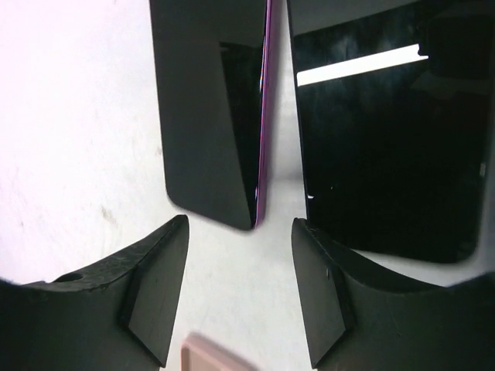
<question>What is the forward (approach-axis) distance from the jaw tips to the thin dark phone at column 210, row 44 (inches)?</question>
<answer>2.8 inches</answer>
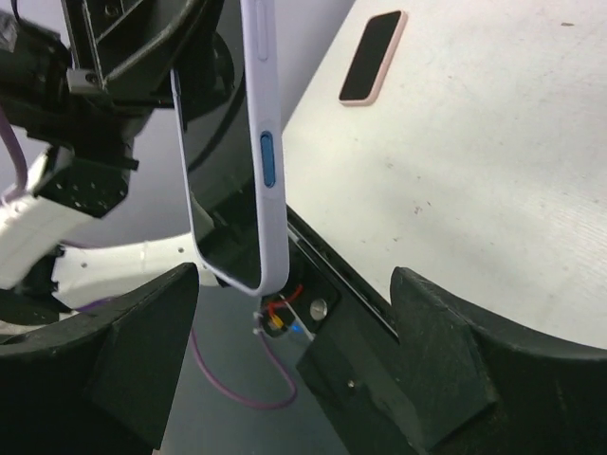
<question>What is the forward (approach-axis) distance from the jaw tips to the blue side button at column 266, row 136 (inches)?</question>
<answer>1.0 inches</answer>
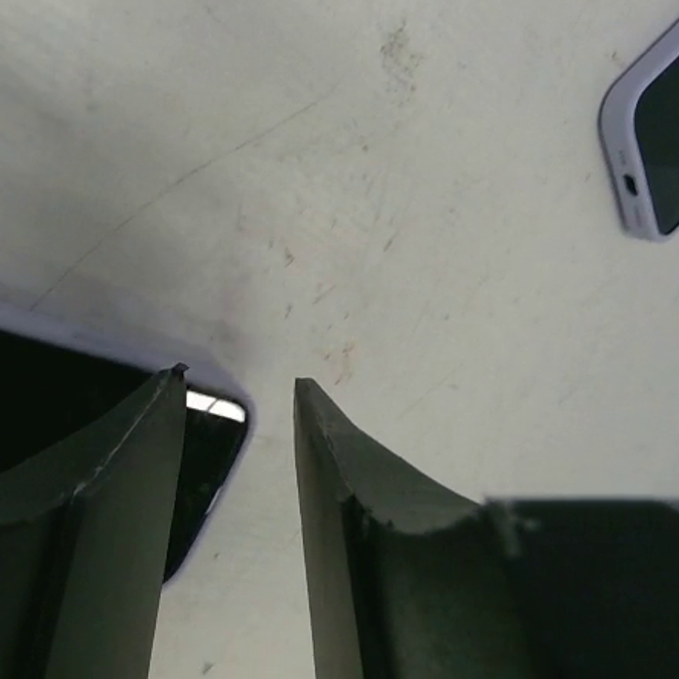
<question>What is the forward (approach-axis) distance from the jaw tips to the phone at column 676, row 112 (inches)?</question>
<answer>5.0 inches</answer>
